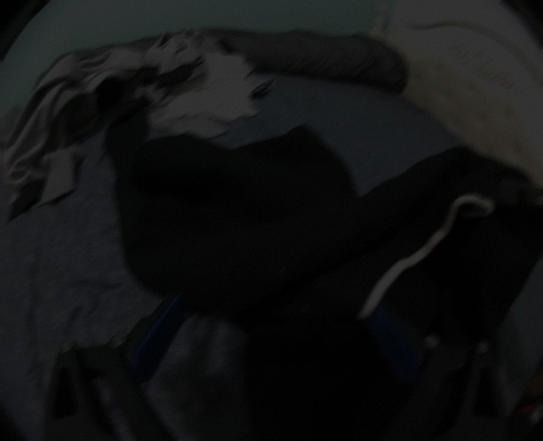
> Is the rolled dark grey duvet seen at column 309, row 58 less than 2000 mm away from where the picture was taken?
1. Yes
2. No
1
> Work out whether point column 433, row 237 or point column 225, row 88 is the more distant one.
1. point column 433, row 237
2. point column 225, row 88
2
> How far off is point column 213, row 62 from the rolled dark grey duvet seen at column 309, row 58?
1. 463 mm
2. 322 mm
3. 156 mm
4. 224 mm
1
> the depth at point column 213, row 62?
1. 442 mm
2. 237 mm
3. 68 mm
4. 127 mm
1
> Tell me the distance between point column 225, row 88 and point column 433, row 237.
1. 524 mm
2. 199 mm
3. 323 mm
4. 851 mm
1
